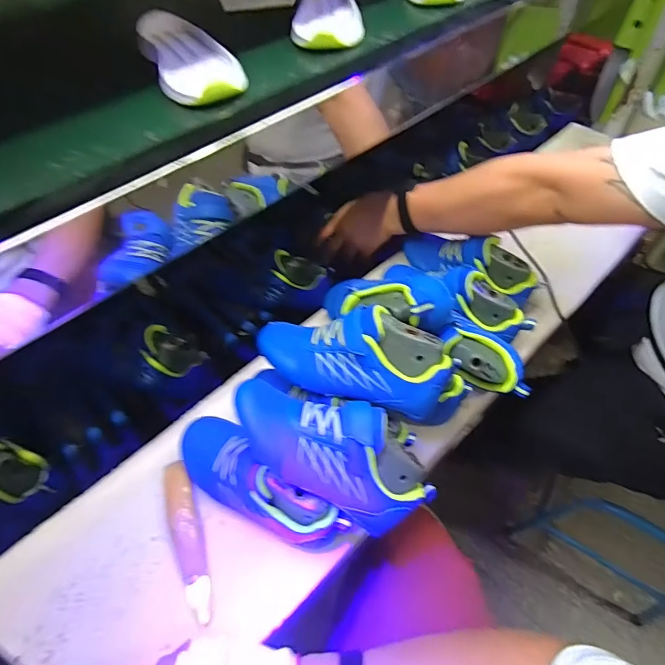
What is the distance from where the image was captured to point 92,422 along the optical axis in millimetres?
646

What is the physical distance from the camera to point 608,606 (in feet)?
3.390

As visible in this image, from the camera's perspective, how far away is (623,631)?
96.4cm

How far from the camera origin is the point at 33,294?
0.708 m

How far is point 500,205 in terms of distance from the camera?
1.752ft

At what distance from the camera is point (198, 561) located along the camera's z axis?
0.456 m

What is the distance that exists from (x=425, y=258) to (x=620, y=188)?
27.3 centimetres

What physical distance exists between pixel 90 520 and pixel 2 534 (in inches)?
5.59

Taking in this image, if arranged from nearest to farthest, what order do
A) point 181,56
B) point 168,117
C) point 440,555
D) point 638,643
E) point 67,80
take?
point 168,117 → point 181,56 → point 440,555 → point 67,80 → point 638,643

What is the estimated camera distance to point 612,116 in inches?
34.99

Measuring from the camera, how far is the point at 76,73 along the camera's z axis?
0.777 metres

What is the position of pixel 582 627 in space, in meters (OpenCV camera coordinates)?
(0.561, 0.663, 0.964)

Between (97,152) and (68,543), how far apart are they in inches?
16.34

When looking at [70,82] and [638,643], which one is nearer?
[70,82]

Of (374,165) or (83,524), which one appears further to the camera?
(374,165)

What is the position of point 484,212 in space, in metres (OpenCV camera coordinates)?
(0.194, -0.154, 0.550)

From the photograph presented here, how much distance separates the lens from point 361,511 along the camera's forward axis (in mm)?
412

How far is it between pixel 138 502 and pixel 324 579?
0.229 meters

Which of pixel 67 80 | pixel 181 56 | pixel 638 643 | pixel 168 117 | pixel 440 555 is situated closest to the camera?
pixel 168 117

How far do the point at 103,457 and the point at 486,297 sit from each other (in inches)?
22.49

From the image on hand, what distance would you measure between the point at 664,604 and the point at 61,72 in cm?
165.2

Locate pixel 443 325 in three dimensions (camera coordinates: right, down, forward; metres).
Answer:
(0.131, -0.008, 0.505)
